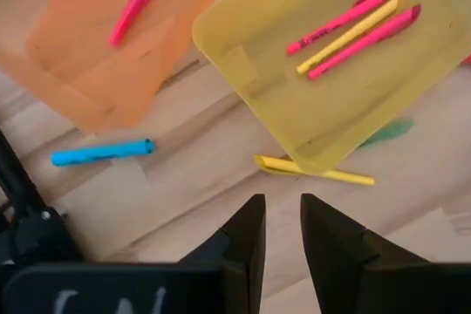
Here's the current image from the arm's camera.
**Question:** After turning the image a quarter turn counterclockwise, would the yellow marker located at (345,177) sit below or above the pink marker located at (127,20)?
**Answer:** above

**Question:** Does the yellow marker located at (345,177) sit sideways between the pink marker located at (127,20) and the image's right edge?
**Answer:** yes

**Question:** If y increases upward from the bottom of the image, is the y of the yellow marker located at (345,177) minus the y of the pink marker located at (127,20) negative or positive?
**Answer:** negative

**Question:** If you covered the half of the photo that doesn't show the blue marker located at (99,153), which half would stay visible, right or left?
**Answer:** left

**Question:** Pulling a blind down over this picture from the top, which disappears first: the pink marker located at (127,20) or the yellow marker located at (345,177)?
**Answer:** the pink marker

